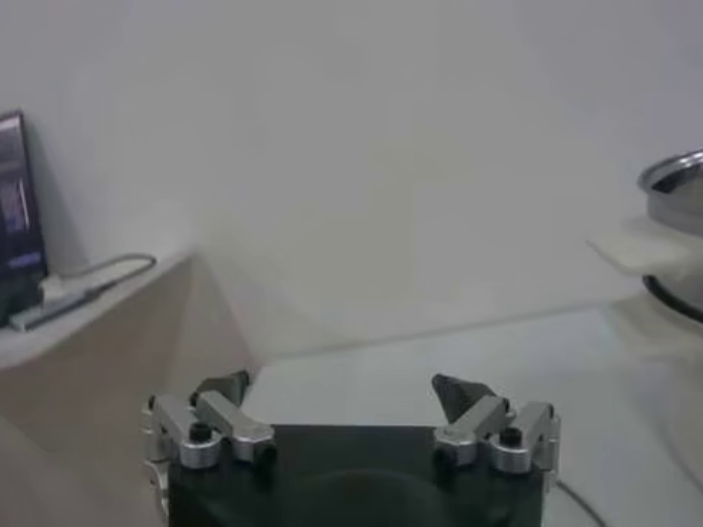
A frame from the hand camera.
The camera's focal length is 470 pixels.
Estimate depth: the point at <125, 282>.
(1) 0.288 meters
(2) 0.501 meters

2

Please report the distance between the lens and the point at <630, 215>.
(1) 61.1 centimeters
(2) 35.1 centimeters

1

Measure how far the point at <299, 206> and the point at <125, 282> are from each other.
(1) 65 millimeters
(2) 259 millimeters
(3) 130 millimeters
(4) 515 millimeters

2

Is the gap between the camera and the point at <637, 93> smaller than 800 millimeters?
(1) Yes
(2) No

1

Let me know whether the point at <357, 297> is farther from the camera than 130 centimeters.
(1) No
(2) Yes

1

